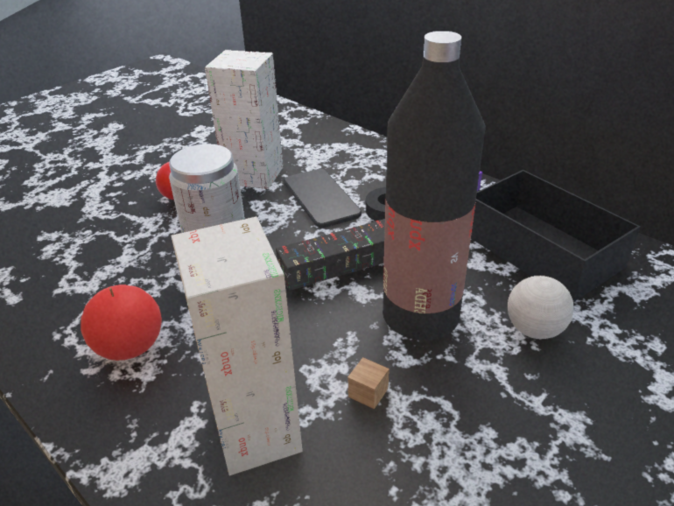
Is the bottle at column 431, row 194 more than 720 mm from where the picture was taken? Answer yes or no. No.
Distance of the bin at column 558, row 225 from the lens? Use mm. About 799 mm.
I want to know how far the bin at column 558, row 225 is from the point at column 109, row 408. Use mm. About 592 mm.
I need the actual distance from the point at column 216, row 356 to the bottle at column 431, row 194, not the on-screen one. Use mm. About 237 mm.
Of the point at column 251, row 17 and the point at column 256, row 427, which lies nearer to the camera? The point at column 256, row 427.
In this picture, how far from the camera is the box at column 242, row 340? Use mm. About 438 mm.
